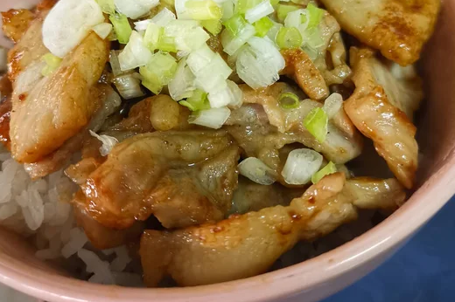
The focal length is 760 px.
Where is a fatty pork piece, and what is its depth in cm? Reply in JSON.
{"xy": [258, 233], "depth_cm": 17.5}
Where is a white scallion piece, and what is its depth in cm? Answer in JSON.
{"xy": [70, 23], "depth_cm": 19.6}
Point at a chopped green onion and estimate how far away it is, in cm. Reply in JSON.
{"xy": [158, 72], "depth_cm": 18.9}
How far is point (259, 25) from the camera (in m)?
0.19
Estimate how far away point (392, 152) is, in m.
0.18
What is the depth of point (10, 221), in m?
0.20
